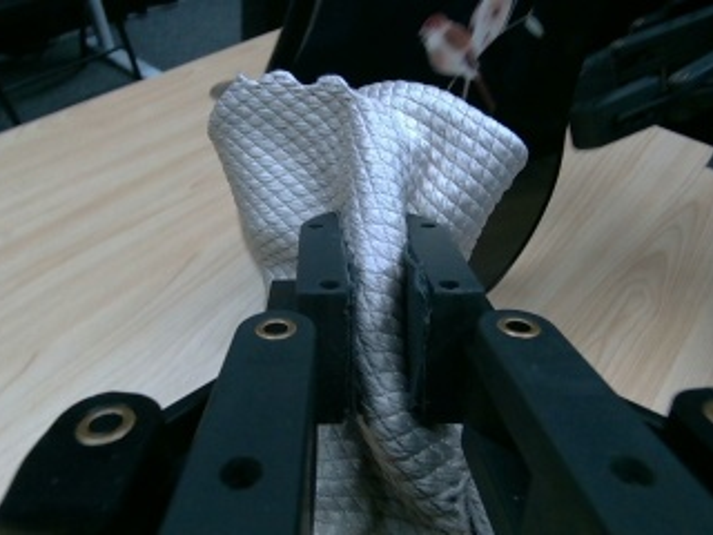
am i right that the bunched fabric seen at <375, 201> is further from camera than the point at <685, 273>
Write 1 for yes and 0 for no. 0
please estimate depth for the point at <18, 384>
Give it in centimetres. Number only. 25.4
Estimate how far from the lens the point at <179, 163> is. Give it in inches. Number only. 15.6
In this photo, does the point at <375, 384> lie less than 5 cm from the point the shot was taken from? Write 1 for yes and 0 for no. 0
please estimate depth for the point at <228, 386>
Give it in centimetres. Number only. 6.1
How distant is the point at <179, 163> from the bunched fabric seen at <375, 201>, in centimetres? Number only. 33.7
